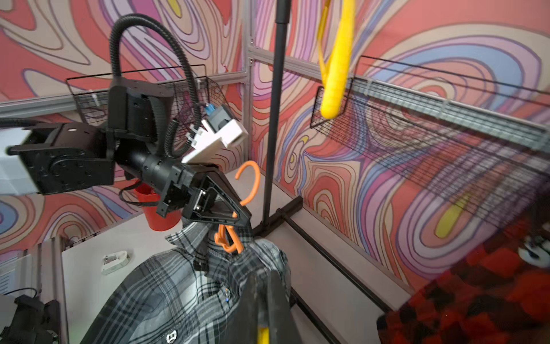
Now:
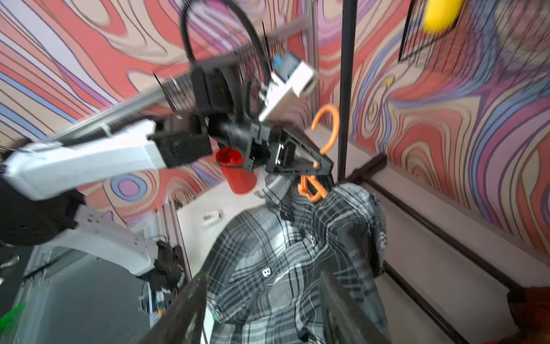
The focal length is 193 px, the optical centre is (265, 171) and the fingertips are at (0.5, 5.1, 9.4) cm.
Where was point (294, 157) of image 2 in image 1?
[215, 202]
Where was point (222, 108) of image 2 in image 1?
[141, 136]
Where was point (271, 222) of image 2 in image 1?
[183, 271]
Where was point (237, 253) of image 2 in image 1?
[136, 315]
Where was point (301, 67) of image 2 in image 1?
[232, 123]
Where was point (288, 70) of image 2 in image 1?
[219, 121]
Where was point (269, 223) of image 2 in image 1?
[180, 274]
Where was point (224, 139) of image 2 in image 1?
[135, 170]
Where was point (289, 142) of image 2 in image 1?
[211, 189]
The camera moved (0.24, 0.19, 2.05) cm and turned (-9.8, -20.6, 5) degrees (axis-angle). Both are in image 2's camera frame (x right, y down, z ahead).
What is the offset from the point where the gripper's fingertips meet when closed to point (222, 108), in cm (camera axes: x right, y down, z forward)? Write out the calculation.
Match in image 1: (141, 136)
Lens distortion: small
Corrected for the turn = (141, 136) rotated by (9.8, 20.6, -5) degrees = (217, 115)
Parallax in y = 115 - 108 = 7 px, too small to triangulate
Estimated depth ~ 28.6 cm
Right of the camera ~ -6.4 cm
Down from the camera ~ -8.8 cm
Offset = (right, down, depth) - fingertips = (-6.4, -8.8, 28.6) - (0.5, 5.1, 9.4) = (-6.9, -13.9, 19.2) cm
If I closed now, would that point be between the fingertips? no
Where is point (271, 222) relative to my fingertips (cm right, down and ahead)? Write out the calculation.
Match in image 1: (183, 271)
Lens distortion: small
Corrected for the turn = (183, 271) rotated by (9.8, 20.6, -5) degrees = (266, 230)
Parallax in y = 230 - 222 = 8 px, too small to triangulate
Estimated depth ~ 30.0 cm
Right of the camera ~ 0.8 cm
Down from the camera ~ 7.3 cm
Offset = (right, down, depth) - fingertips = (0.8, 7.3, 30.0) - (0.5, 5.1, 9.4) = (0.3, 2.2, 20.6) cm
If I closed now, would that point be between the fingertips? no
